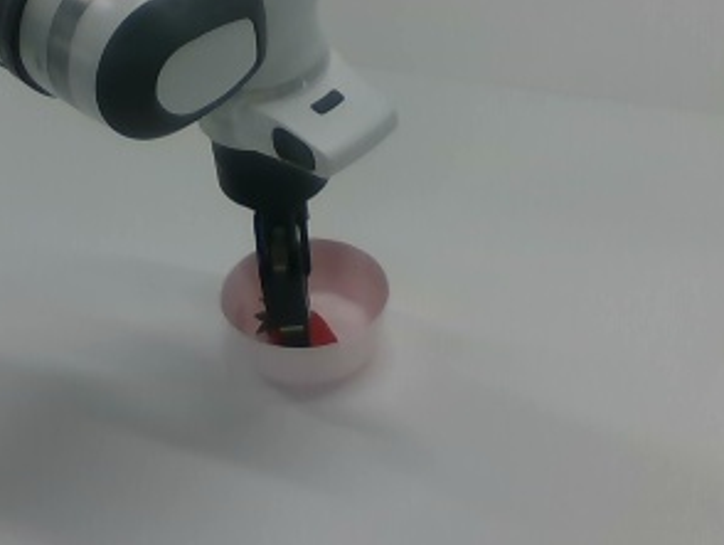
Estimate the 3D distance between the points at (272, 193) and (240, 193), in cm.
2.2
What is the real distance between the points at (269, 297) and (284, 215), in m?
0.053
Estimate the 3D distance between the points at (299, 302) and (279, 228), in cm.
4.8
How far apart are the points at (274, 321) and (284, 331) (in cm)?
3.4
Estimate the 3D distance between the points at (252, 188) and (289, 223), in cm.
3.6
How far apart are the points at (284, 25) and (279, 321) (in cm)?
21.3
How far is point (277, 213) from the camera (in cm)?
94.2
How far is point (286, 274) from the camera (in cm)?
93.3
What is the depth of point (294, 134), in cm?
86.8
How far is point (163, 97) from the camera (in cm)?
80.2
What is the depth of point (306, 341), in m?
1.008
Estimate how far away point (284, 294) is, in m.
0.945
